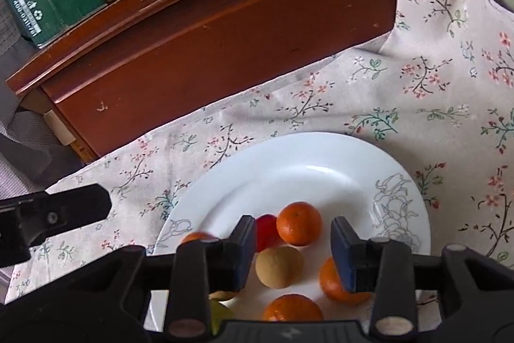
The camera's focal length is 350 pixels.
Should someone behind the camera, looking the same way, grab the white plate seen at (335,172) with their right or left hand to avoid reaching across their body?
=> Right
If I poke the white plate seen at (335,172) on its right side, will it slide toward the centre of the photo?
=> Yes
